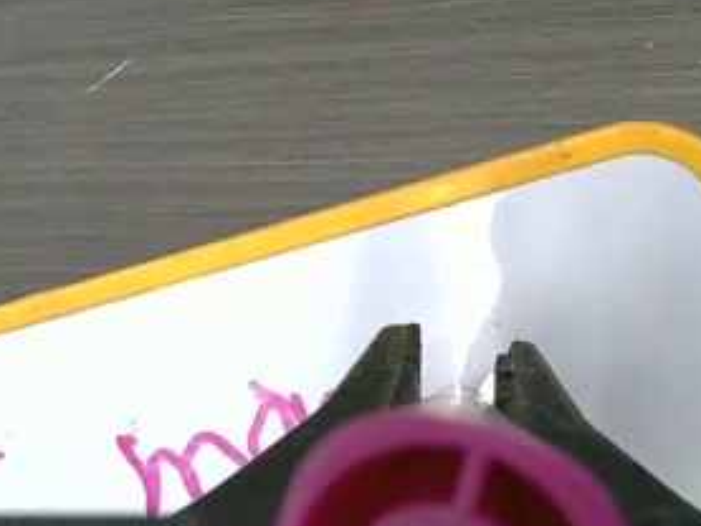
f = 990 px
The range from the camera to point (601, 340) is 18.3cm.
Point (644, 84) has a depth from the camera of 33.2cm.
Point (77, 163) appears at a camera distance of 43.4cm.
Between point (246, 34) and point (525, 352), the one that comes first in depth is point (525, 352).
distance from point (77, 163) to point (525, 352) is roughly 33.4cm
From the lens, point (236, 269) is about 21.0cm away.
